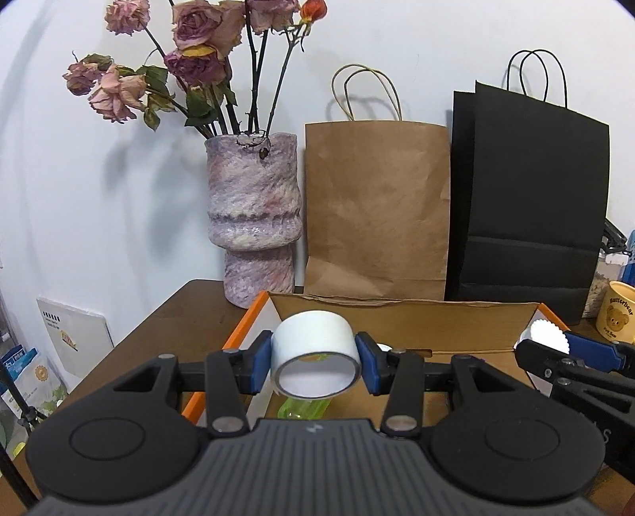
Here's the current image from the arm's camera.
Prompt: Tell me how far into the scene the point at x=393, y=321 sits, measured from the camera. Reply in plain English.
Response: Around 31.1 cm.

Prompt: I want to know how far the point at x=160, y=278 is from the camera. Reply in plain English.
Response: Depth: 56.4 cm.

Prompt: Is the point at x=126, y=211 less than 100 cm from the camera?
Response: yes

